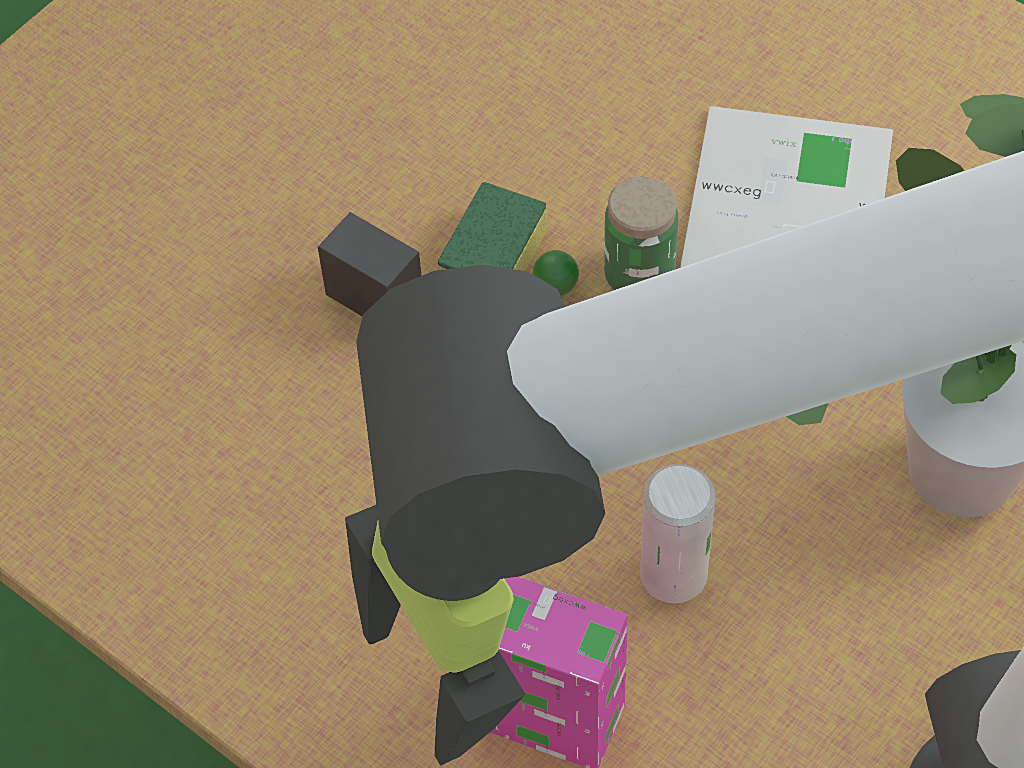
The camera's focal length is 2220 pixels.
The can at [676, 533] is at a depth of one hundred sixty-four centimetres.
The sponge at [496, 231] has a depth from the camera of one hundred eighty-nine centimetres.
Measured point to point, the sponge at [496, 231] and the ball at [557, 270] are seven centimetres apart.
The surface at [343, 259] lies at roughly one hundred eighty-four centimetres from the camera.
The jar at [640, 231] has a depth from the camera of one hundred eighty-two centimetres.
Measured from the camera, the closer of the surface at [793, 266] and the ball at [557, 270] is the surface at [793, 266].
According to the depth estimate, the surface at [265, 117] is two hundred two centimetres from the camera.
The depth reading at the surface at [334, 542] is one hundred seventy-eight centimetres.
